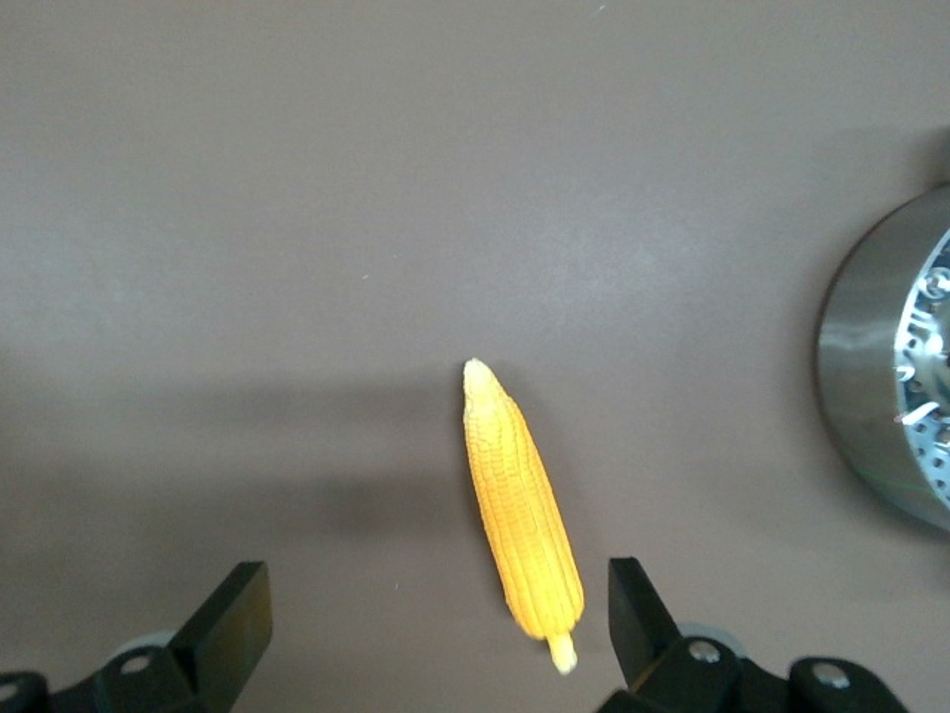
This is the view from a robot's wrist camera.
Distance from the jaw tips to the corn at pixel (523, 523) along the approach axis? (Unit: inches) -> 6.5 inches
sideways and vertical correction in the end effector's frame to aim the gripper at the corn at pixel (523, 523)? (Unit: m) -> 0.038 meters right, then 0.056 meters down
